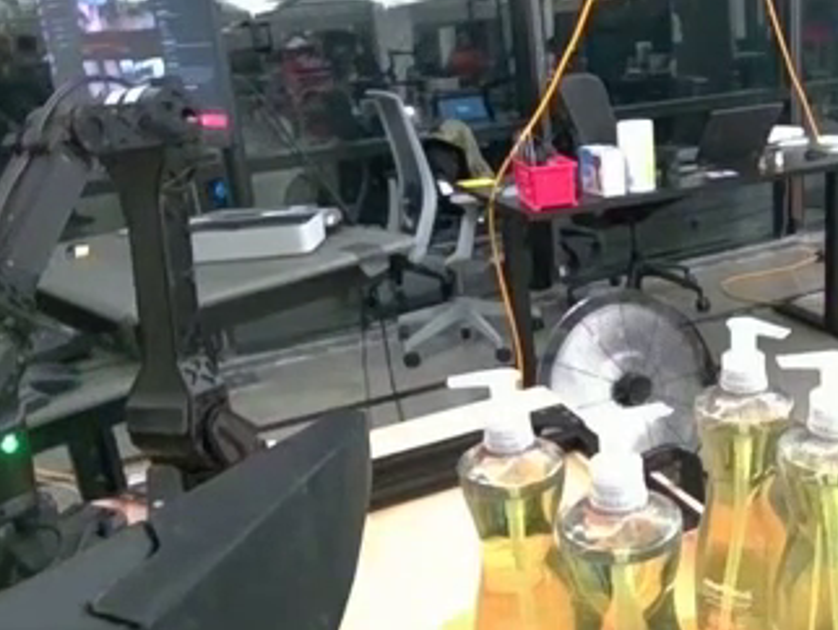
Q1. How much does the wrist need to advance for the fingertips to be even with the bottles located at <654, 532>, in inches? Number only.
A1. 10

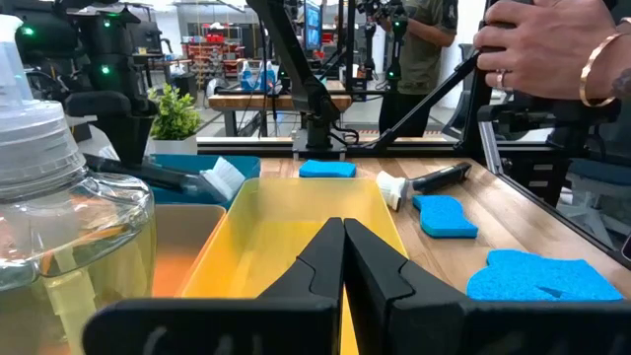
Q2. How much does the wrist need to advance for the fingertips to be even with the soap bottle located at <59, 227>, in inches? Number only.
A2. 3

